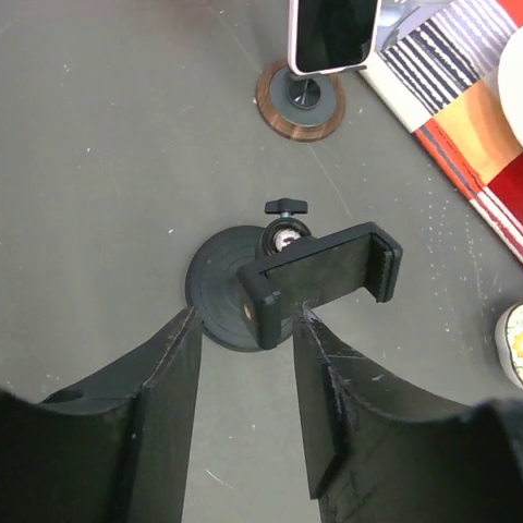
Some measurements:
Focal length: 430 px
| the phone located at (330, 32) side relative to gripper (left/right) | Right |
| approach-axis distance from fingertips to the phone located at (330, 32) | 28.1 cm |
